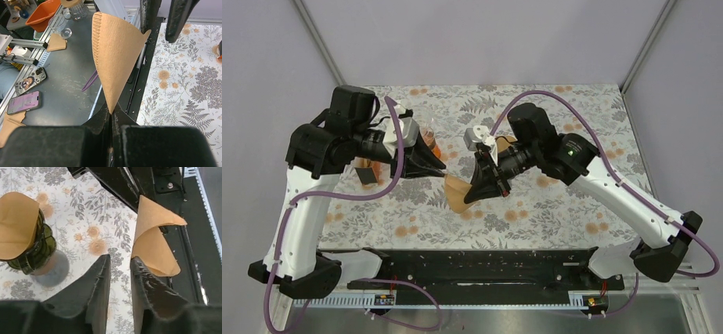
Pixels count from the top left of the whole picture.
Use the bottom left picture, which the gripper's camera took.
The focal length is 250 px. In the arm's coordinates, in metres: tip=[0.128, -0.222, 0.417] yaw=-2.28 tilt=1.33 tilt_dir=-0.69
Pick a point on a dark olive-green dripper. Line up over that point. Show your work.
Dark olive-green dripper: at (35, 254)
Where the gripper would land: (137, 329)
Error right in the image: about -0.157 m
Error up in the image: about 0.094 m
Image right, in the arm's axes = (cos(yaw), sin(yaw)) = (cos(-2.28), sin(-2.28)) = (-0.651, -0.759)
Image up, in the arm's axes = (-sin(yaw), cos(yaw)) = (0.759, -0.651)
Move = error right * image right + error up * image up = -0.157 * (-0.651, -0.759) + 0.094 * (0.759, -0.651) = (0.174, 0.058) m
New position = tip + move = (0.128, -0.222) + (0.174, 0.058) = (0.302, -0.164) m
Distance to move = sqrt(0.174^2 + 0.058^2) = 0.183 m
Lined up before moving (within 0.02 m)? 0.183 >= 0.02, so no
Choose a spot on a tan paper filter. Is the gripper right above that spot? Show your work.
Tan paper filter: at (4, 226)
Where the gripper would land: (137, 329)
Error right in the image: about -0.213 m
Error up in the image: about 0.141 m
Image right, in the arm's axes = (cos(yaw), sin(yaw)) = (cos(-2.28), sin(-2.28)) = (-0.651, -0.759)
Image up, in the arm's axes = (-sin(yaw), cos(yaw)) = (0.759, -0.651)
Move = error right * image right + error up * image up = -0.213 * (-0.651, -0.759) + 0.141 * (0.759, -0.651) = (0.246, 0.070) m
New position = tip + move = (0.128, -0.222) + (0.246, 0.070) = (0.374, -0.152) m
Distance to move = sqrt(0.246^2 + 0.070^2) = 0.256 m
Lined up (within 0.02 m)? 0.256 >= 0.02, so no
